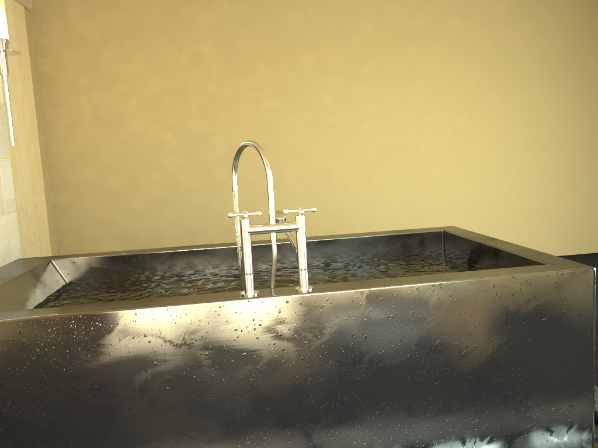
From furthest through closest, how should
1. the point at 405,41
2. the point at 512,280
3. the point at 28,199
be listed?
1. the point at 405,41
2. the point at 28,199
3. the point at 512,280

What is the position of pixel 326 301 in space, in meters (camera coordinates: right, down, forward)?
(0.08, 0.25, 1.53)

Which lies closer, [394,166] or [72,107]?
[72,107]

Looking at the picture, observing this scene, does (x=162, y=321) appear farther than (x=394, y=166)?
No

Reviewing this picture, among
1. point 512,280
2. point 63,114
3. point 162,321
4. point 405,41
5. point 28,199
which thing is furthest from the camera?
point 405,41

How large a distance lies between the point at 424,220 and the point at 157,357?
3956 mm

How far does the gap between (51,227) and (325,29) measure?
3.03 metres

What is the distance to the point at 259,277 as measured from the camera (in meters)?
2.24

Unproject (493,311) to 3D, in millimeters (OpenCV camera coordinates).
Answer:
(602, 294, 1600)

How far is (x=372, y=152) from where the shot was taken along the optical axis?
493 cm

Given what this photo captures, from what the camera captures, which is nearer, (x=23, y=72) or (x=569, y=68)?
(x=23, y=72)

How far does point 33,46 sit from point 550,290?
4488 millimetres

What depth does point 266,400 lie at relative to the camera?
154cm

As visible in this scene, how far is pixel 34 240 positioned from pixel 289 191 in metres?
2.20

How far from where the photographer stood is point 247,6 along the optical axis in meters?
4.64

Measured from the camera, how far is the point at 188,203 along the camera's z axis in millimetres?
4762

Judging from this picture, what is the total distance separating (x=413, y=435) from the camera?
1611 millimetres

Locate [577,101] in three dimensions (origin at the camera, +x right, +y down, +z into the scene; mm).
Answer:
(2767, -1136, 5138)

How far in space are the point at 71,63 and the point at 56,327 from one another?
3.72 metres

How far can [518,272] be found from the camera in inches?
63.8

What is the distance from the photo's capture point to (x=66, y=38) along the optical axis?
14.7 ft

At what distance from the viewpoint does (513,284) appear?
1599mm

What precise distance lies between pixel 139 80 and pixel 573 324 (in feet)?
13.3
